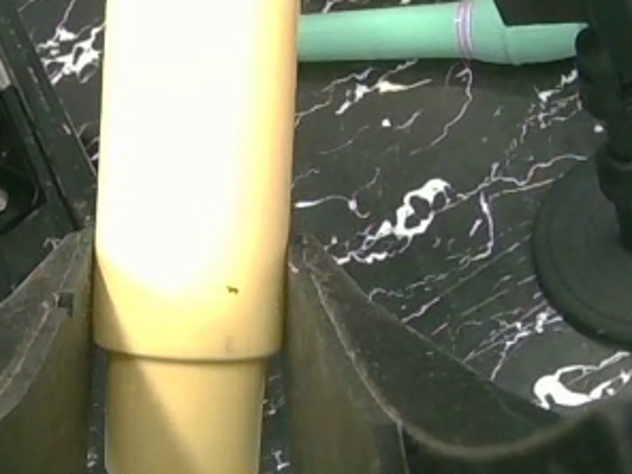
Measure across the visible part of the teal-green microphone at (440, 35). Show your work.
Real size ≈ 3.3 cm
Edges: (440, 58), (441, 4)
Apparent size = √((441 - 440)² + (58 - 4)²) = 54 px
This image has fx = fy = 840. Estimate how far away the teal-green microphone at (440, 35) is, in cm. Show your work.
Depth = focal length × real size / apparent size = 840 × 3.3 / 54 = 51.3 cm
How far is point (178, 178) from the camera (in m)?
0.125
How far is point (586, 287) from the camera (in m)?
0.433
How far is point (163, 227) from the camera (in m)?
0.125
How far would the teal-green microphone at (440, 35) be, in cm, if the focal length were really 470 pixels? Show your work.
Depth = focal length × real size / apparent size = 470 × 3.3 / 54 = 28.7 cm
